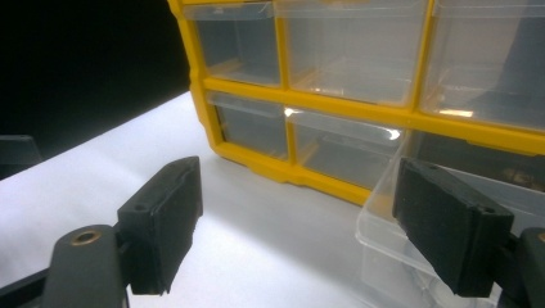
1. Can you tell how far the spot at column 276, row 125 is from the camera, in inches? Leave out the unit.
12.6
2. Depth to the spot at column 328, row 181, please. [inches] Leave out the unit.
12.1
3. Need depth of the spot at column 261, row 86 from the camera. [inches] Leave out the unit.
11.8
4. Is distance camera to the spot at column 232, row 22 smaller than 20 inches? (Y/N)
Y
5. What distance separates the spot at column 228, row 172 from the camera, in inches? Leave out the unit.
14.9
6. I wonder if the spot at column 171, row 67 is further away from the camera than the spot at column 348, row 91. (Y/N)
Y
